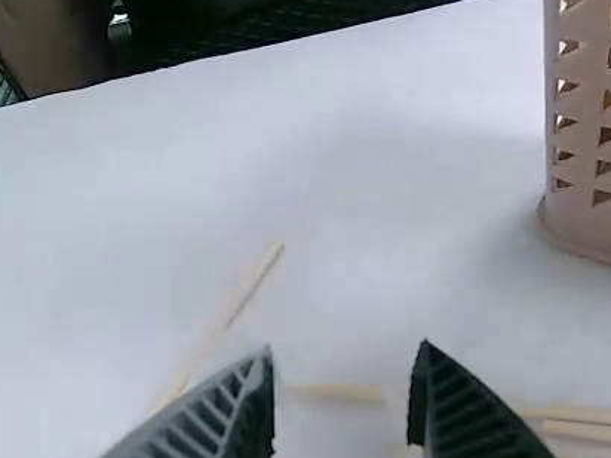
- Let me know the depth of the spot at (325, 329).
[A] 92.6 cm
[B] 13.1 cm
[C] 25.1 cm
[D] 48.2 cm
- C
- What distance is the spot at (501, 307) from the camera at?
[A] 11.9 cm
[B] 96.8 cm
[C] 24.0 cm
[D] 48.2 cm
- C
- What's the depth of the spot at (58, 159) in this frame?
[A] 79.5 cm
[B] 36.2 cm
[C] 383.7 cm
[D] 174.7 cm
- B
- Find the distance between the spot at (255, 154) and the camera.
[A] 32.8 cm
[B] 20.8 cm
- A
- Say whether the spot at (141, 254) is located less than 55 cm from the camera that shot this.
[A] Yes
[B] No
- A
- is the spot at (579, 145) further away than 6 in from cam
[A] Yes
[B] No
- A
